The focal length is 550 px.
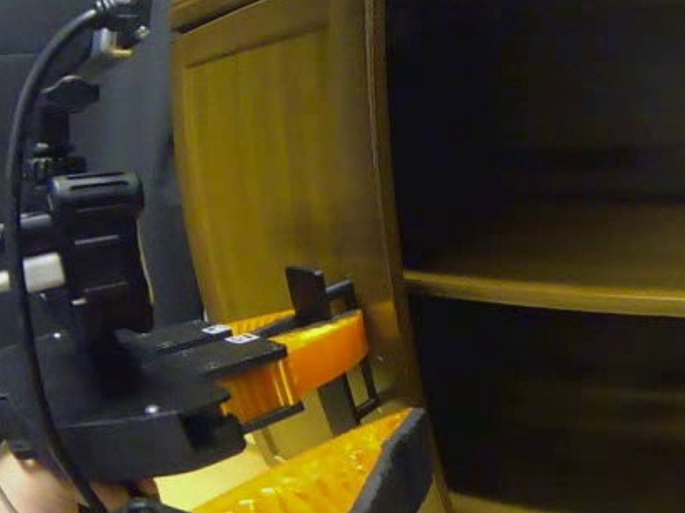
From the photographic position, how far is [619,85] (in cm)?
53.1

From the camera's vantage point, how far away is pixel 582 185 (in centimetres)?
60.1

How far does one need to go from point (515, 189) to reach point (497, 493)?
1.396ft

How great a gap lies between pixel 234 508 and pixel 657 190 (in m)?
0.599

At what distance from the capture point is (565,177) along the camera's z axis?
0.613 meters

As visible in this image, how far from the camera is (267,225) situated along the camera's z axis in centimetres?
42.4

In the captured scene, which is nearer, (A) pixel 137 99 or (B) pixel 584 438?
(B) pixel 584 438

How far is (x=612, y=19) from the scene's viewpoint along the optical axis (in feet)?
1.666

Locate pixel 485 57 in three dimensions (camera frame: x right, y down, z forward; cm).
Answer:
(17.1, -29.0, 62.4)

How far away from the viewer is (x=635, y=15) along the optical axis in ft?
1.600

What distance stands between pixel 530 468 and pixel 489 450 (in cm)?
6.1

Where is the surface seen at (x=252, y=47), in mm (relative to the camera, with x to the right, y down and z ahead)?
(-80, -172, 380)

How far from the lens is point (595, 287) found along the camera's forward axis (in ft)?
0.975

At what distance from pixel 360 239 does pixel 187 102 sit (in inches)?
9.42

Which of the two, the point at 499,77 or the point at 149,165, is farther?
the point at 149,165

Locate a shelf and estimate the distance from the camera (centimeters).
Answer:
(655, 257), 32.4 centimeters

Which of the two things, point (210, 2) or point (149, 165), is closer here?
point (210, 2)

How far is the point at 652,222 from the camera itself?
1.353ft
